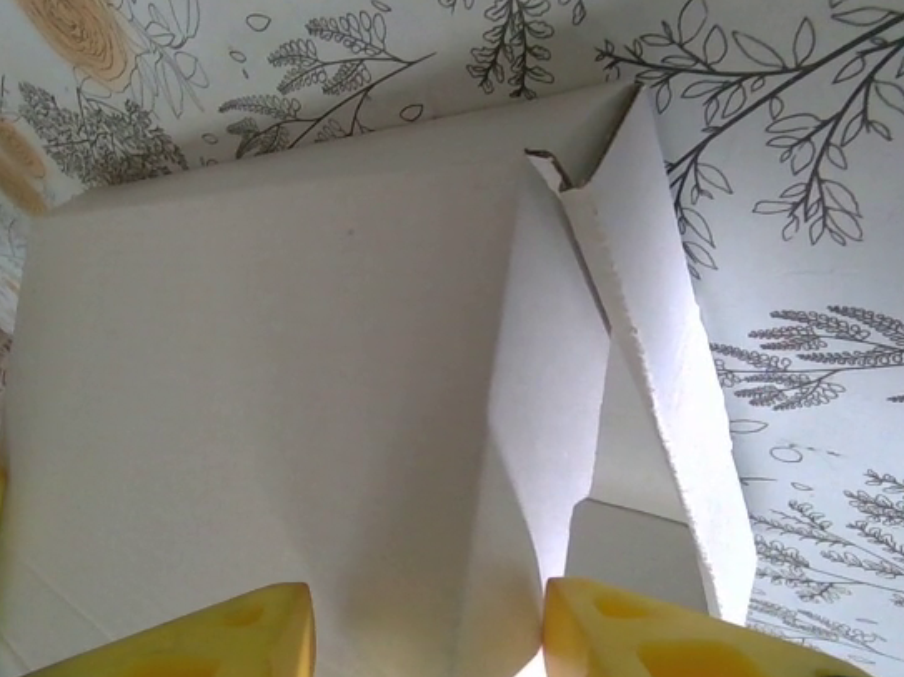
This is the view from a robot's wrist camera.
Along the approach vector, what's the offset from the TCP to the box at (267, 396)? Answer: In the gripper's forward direction, the gap from the tips to the box at (267, 396) measures 4.3 cm.
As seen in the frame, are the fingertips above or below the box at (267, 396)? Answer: The fingertips appear below the box at (267, 396) in the frame.
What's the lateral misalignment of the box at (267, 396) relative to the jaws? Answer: I need to move sideways to line up with the box at (267, 396), and the move is 3.1 cm left.
